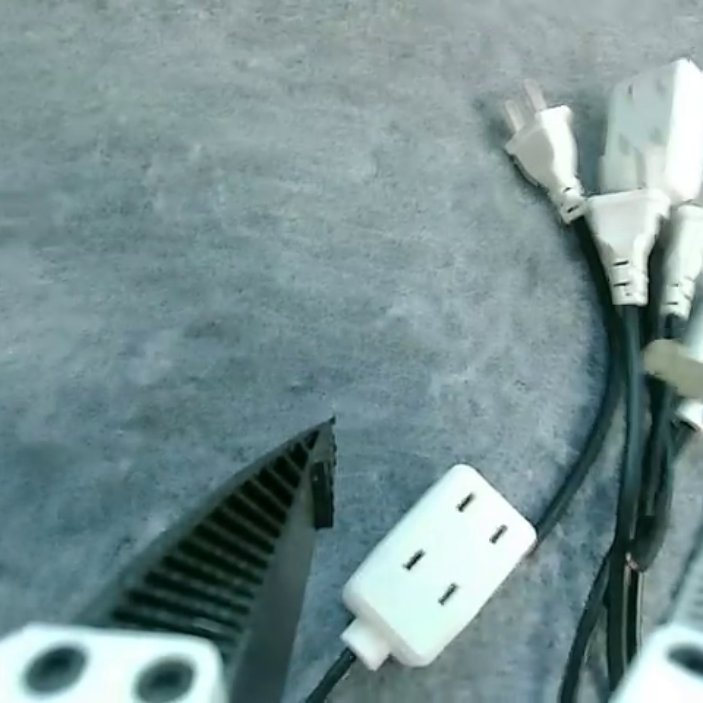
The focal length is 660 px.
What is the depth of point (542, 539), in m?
0.191
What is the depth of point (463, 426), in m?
0.207
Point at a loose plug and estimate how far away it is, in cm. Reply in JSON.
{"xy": [545, 139], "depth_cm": 23.0}
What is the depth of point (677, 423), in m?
0.194
